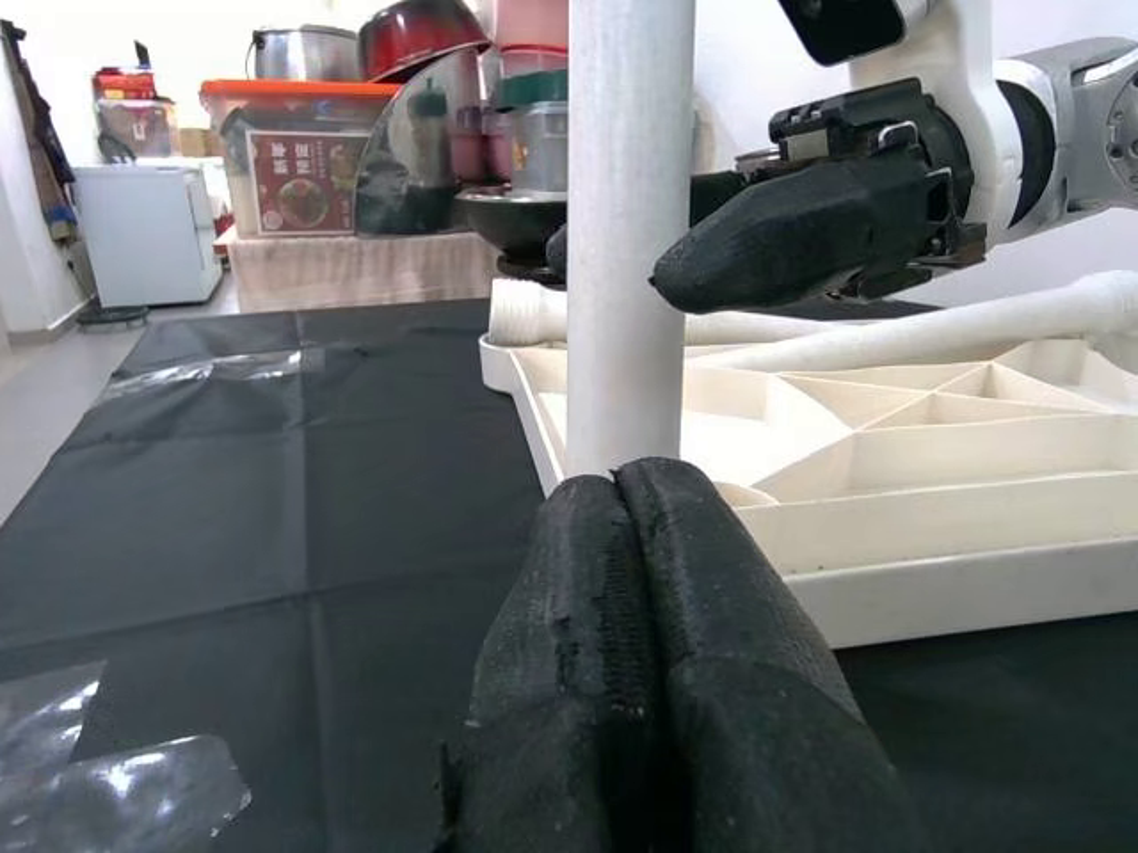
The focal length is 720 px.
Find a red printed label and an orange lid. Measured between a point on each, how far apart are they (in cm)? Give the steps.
Red printed label: at (303, 169), depth ~ 118.7 cm
Orange lid: at (216, 87), depth ~ 112.7 cm
Difference in the image plane ~ 15.7 cm
Depth difference = 118.7 - 112.7 = 6.0 cm
Distance = sqrt(difference in the image plane**2 + depth difference**2) = sqrt(15.7**2 + 6.0**2) = 16.8 cm
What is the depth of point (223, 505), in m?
0.374
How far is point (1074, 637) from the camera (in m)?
0.277
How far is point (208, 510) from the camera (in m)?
0.370
